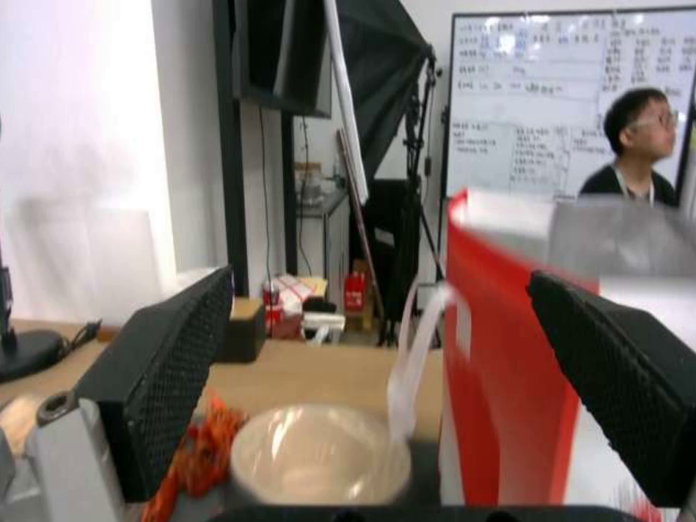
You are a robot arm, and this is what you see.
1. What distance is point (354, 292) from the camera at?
2.66m
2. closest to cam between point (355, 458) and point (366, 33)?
point (355, 458)
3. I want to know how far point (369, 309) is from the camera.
2.73m
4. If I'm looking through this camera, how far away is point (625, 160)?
1.49m
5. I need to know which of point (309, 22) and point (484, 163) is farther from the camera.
point (484, 163)
